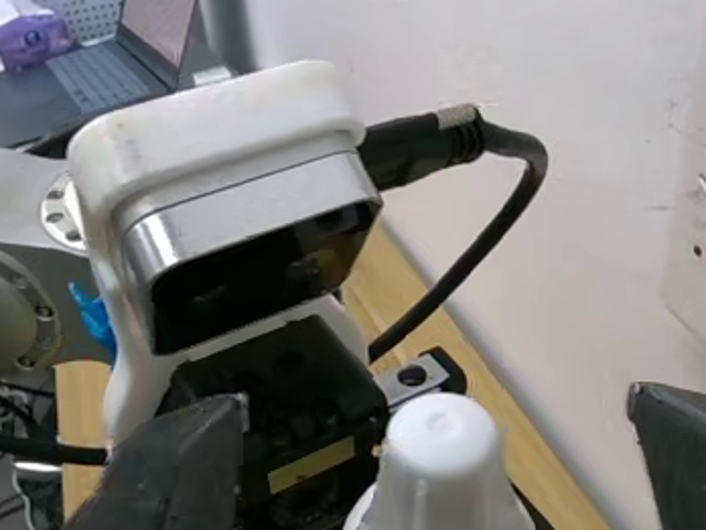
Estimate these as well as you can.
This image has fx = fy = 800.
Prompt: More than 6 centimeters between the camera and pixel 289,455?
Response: yes

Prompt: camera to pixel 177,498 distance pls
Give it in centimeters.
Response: 7.5 centimeters

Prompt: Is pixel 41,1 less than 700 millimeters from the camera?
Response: no

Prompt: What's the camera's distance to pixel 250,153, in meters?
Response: 0.124 meters

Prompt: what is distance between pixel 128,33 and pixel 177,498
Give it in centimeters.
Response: 101.8 centimeters

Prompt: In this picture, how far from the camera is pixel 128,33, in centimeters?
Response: 101.0 centimeters

